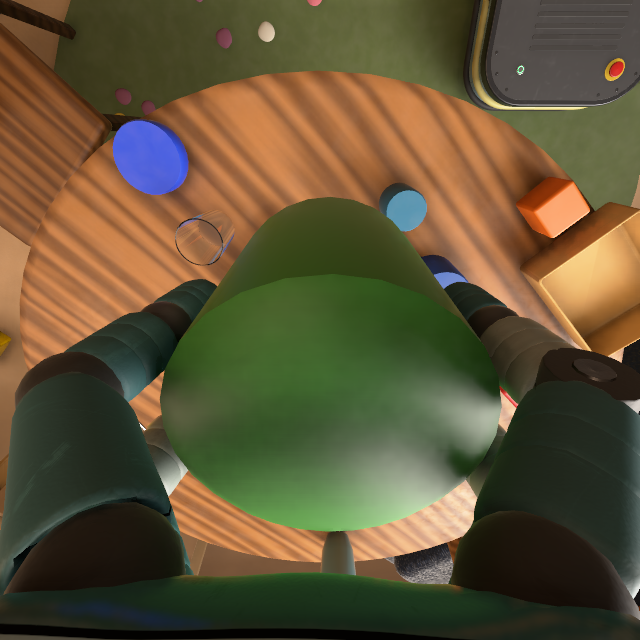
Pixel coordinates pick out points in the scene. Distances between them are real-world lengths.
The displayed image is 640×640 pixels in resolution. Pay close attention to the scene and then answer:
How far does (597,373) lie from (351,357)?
0.048 meters

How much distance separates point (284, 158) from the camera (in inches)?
20.30

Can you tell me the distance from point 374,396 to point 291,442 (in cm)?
2.4

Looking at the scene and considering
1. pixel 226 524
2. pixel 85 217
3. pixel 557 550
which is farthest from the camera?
pixel 226 524

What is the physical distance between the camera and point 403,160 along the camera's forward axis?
514 millimetres

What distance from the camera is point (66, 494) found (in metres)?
0.043

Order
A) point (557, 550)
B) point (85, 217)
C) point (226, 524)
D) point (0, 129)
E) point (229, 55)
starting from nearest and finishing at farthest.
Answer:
1. point (557, 550)
2. point (85, 217)
3. point (0, 129)
4. point (226, 524)
5. point (229, 55)

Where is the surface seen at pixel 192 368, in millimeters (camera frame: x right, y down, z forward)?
(-28, 11, 74)

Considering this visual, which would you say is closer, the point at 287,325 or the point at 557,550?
the point at 557,550

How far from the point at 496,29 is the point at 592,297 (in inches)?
28.69

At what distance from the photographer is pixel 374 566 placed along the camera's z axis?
2.571 metres

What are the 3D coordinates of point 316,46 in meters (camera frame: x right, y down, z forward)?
(-0.011, -0.861, 1.066)

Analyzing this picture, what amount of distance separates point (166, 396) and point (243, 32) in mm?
1348

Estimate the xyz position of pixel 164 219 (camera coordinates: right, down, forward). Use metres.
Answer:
(-0.259, -0.167, 0.564)

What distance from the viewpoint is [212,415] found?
0.259 feet

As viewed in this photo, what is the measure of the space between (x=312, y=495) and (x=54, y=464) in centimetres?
6.4

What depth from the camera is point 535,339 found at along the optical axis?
80 millimetres

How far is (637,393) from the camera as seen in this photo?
0.204 ft

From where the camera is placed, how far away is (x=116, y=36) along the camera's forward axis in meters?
1.064

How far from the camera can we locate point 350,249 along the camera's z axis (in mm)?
83

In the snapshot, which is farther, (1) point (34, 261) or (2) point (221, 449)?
(1) point (34, 261)

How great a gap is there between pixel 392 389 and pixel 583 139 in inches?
61.29
